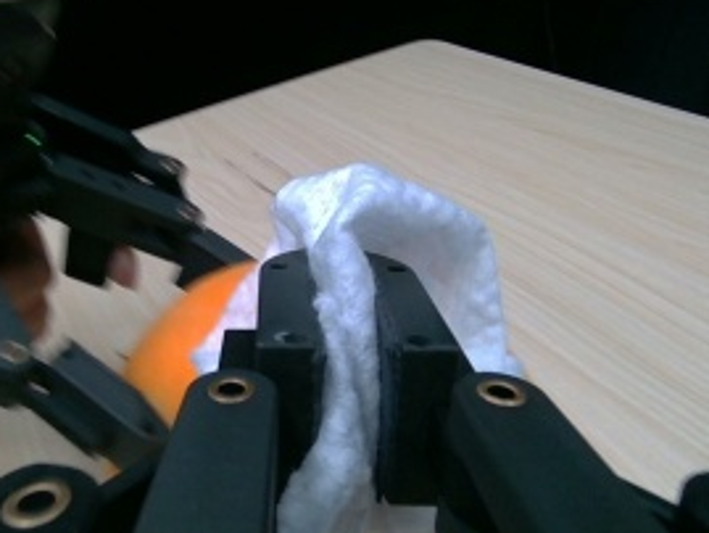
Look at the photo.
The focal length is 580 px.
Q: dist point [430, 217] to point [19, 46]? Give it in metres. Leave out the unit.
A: 0.121
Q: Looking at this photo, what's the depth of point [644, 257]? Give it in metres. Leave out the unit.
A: 0.359
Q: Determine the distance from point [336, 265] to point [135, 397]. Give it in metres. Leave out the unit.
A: 0.067
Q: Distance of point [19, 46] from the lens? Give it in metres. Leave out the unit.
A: 0.144
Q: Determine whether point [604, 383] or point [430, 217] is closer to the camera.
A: point [430, 217]
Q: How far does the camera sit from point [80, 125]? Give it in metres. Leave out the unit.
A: 0.177
